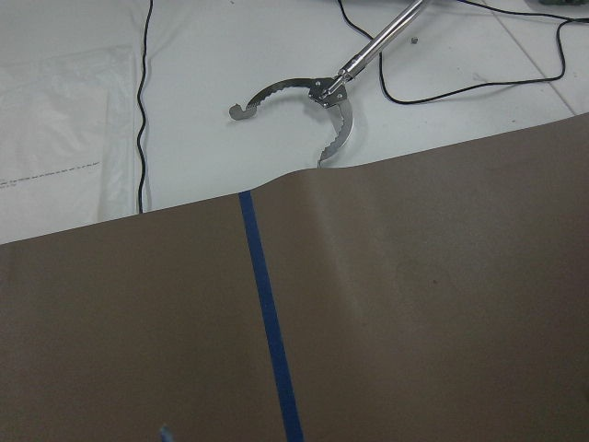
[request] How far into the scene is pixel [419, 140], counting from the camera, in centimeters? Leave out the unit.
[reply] 52.2
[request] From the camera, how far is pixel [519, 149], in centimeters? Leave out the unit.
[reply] 36.6
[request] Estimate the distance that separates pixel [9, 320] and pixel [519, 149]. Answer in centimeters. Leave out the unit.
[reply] 42.9
